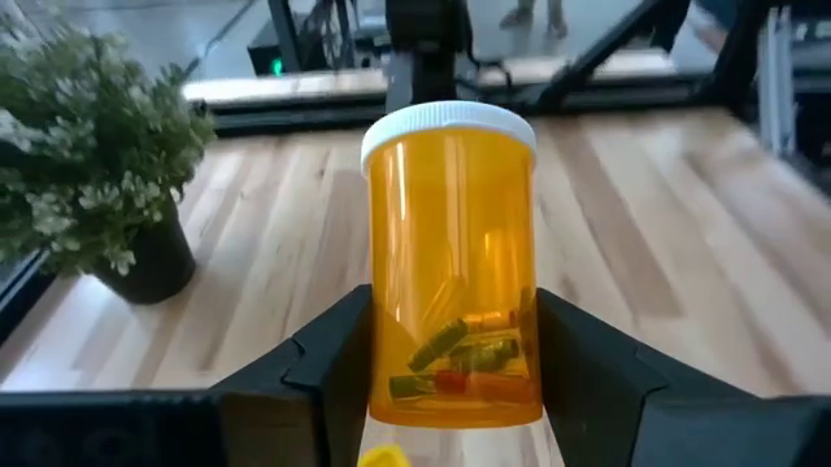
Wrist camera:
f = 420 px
Question: How wide is the pill bottle at pixel (453, 261), so I know how far to open the claw?
Answer: About 3.7 centimeters.

Question: Could you tell me how long the pill bottle at pixel (453, 261) is in the real world?
Answer: About 6.8 centimeters.

Question: Tell me the distance from the camera to the pill bottle at pixel (453, 261).
Answer: About 8.8 centimeters.

